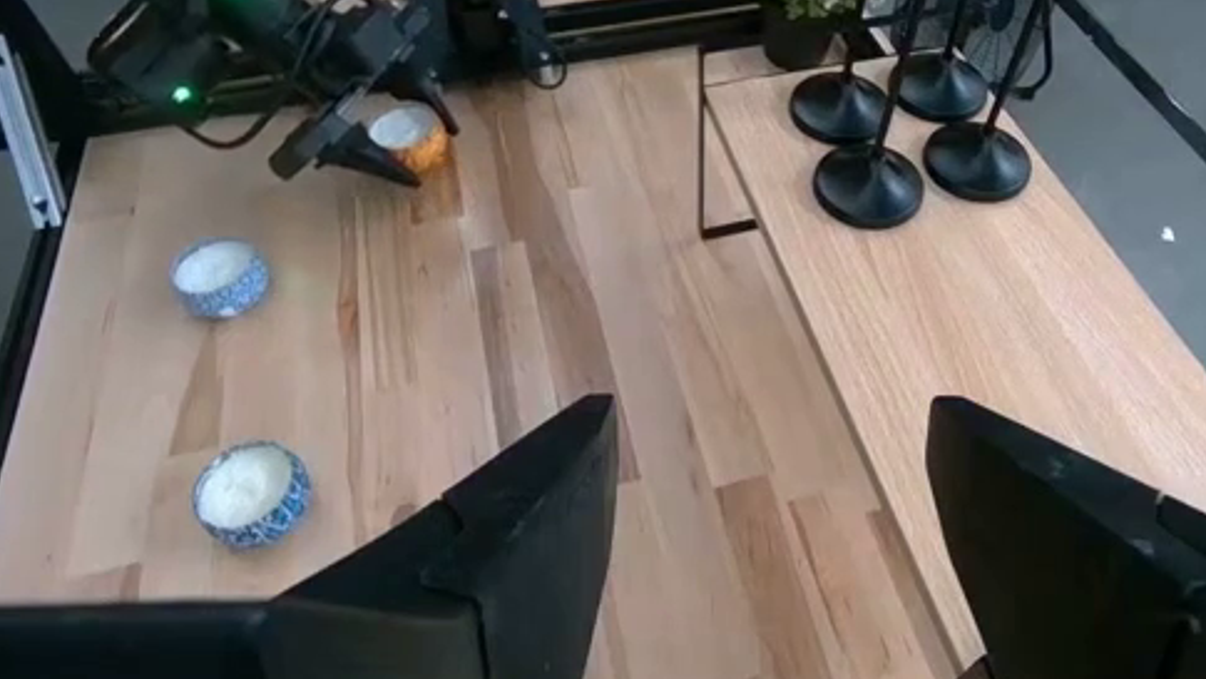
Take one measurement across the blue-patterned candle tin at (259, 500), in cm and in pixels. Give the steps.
Actual span ≈ 6.6 cm
Endpoints: (216, 457), (290, 531)
Apparent span = sqrt((290 - 216)^2 + (531 - 457)^2) = 105 px
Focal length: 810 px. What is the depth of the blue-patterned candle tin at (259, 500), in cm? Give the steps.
Distance = focal length * actual span / apparent span = 810 * 6.6 / 105 = 50.9 cm
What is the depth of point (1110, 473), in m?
0.08
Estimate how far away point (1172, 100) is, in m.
2.17
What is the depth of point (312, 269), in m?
0.64
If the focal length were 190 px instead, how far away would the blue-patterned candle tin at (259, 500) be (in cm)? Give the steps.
Distance = focal length * actual span / apparent span = 190 * 6.6 / 105 = 11.9 cm
